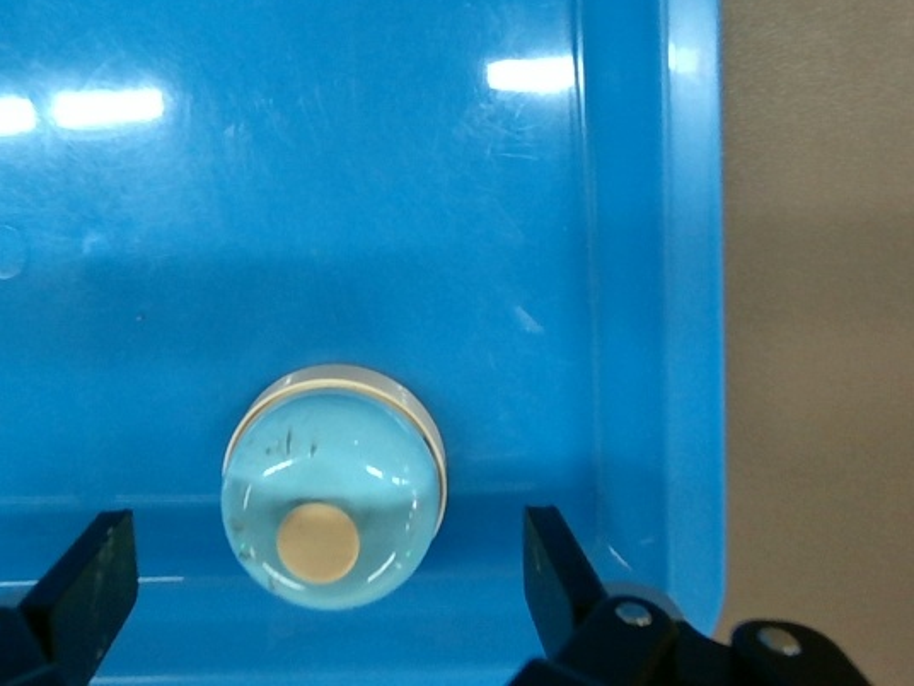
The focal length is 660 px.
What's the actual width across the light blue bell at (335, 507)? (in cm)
5.8

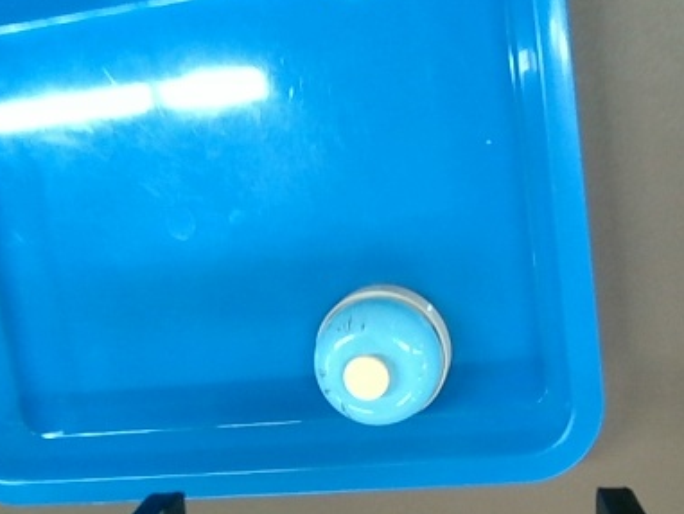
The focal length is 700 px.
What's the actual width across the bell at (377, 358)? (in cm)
6.1

